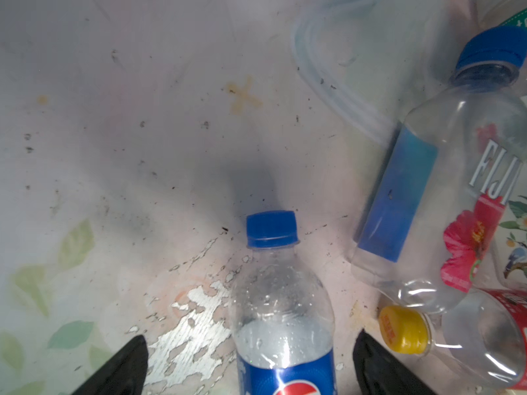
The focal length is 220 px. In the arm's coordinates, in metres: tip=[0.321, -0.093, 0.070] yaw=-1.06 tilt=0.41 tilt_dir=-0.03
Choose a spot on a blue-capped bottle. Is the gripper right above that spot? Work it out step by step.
Blue-capped bottle: at (281, 309)
Where the gripper would land: (227, 282)
Error right in the picture ≈ 0.023 m
Error up in the picture ≈ 0.002 m
Picture right, in the arm's axes = (cos(yaw), sin(yaw)) = (cos(-1.06), sin(-1.06)) = (0.489, -0.872)
Picture up, in the arm's axes = (-sin(yaw), cos(yaw)) = (0.872, 0.489)
Move = error right * picture right + error up * picture up = 0.023 * (0.489, -0.872) + 0.002 * (0.872, 0.489) = (0.013, -0.019) m
New position = tip + move = (0.321, -0.093) + (0.013, -0.019) = (0.334, -0.112) m
Length of the move = sqrt(0.013^2 + (-0.019)^2) = 0.023 m
Lined up (within 0.02 m)? 0.023 >= 0.02, so no
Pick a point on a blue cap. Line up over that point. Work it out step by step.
Blue cap: at (272, 226)
Where the gripper would land: (227, 282)
Error right in the picture ≈ 0.023 m
Error up in the picture ≈ 0.041 m
Picture right, in the arm's axes = (cos(yaw), sin(yaw)) = (cos(-1.06), sin(-1.06)) = (0.489, -0.872)
Picture up, in the arm's axes = (-sin(yaw), cos(yaw)) = (0.872, 0.489)
Move = error right * picture right + error up * picture up = 0.023 * (0.489, -0.872) + 0.041 * (0.872, 0.489) = (0.047, 0.000) m
New position = tip + move = (0.321, -0.093) + (0.047, 0.000) = (0.368, -0.093) m
Length of the move = sqrt(0.047^2 + 0.000^2) = 0.047 m
Lined up already (within 0.02 m)? 0.047 >= 0.02, so no
